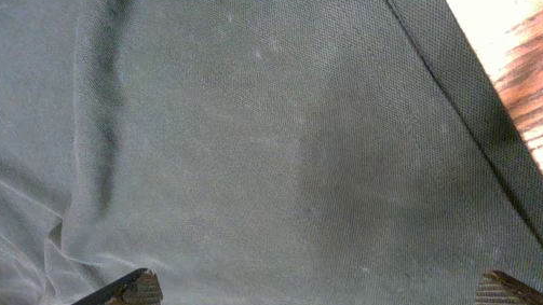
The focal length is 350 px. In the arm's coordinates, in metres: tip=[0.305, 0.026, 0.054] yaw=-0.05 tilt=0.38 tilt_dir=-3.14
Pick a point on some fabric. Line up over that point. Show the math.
Fabric: pixel (247, 138)
Spot straight below the gripper: (374, 182)
Offset right in the picture: about -0.063 m
Offset up in the picture: about 0.010 m
Picture right, in the arm's axes = (cos(yaw), sin(yaw)) = (cos(-0.05), sin(-0.05)) = (0.999, -0.050)
Picture up, in the arm's axes = (-sin(yaw), cos(yaw)) = (0.050, 0.999)
Move = offset right * picture right + offset up * picture up = -0.063 * (0.999, -0.050) + 0.010 * (0.050, 0.999) = (-0.062, 0.013) m
New position = tip + move = (0.305, 0.026) + (-0.062, 0.013) = (0.243, 0.039) m
Distance to move = sqrt((-0.062)^2 + 0.013^2) = 0.063 m
Lined up already (within 0.02 m)? 0.063 >= 0.02, so no
